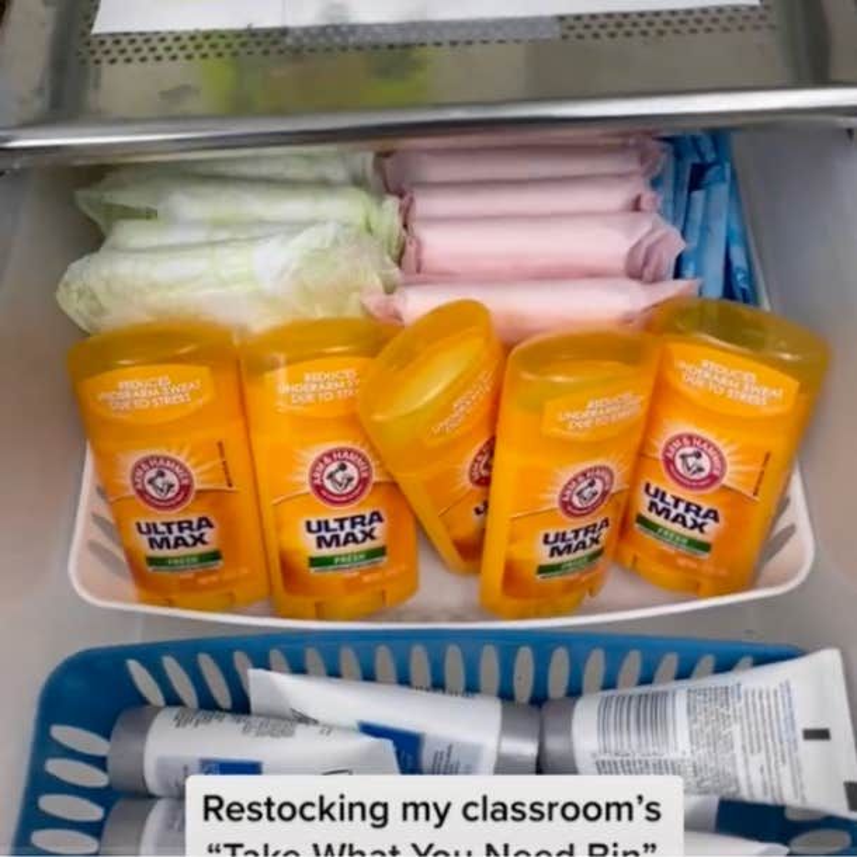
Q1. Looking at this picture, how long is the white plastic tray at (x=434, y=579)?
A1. roughly 25.4 cm

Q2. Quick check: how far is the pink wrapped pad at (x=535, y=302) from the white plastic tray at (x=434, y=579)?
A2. roughly 11.4 cm

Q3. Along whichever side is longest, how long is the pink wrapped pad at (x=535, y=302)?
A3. roughly 10.9 cm

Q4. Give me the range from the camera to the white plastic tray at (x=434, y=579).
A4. roughly 68.2 cm

